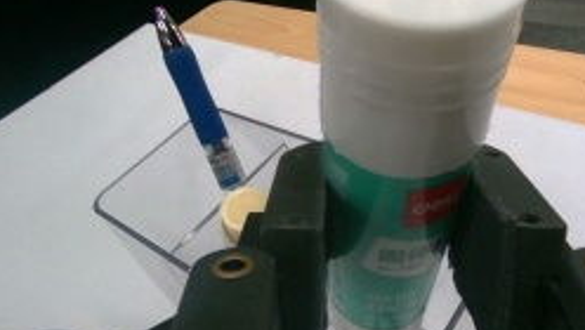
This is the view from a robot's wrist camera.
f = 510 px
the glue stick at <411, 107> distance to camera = 2.7 in
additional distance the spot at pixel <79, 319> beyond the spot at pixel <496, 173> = 7.9 in
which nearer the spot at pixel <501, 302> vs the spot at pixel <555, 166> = The spot at pixel <501, 302>
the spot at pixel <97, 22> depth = 41.8 in
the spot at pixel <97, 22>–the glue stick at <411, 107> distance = 43.7 in
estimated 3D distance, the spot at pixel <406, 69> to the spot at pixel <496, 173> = 1.3 in
